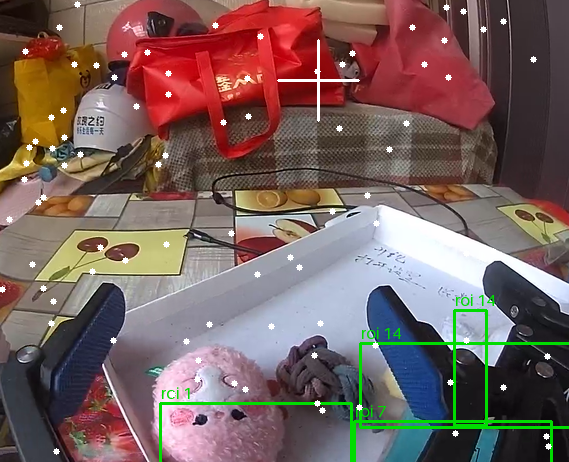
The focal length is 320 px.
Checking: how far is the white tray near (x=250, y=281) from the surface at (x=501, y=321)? The real-world distance between the white tray near (x=250, y=281) and the surface at (x=501, y=321) is approximately 221 mm.
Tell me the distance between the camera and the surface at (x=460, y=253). The depth of the surface at (x=460, y=253) is 285 mm.
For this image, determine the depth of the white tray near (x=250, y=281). The white tray near (x=250, y=281) has a depth from the camera of 236 mm.
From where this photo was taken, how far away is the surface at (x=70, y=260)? Seen from the camera, the surface at (x=70, y=260) lies at a depth of 293 mm.
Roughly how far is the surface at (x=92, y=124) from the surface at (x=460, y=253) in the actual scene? In the real scene, the surface at (x=92, y=124) and the surface at (x=460, y=253) are separated by 707 mm, point to point.
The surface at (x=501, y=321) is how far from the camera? The image puts the surface at (x=501, y=321) at a depth of 229 mm.
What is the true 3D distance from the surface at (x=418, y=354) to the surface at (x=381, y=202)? A string stretched from the surface at (x=418, y=354) to the surface at (x=381, y=202) would measure 421 mm.
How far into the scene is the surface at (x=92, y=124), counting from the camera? The surface at (x=92, y=124) appears at a camera distance of 583 mm.
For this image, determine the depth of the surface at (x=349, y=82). From where the picture was taken, the surface at (x=349, y=82) is about 711 mm away.
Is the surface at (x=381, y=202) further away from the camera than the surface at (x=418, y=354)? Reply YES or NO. YES
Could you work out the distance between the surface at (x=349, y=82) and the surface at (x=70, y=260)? A straight line from the surface at (x=349, y=82) to the surface at (x=70, y=260) would be 694 mm long.
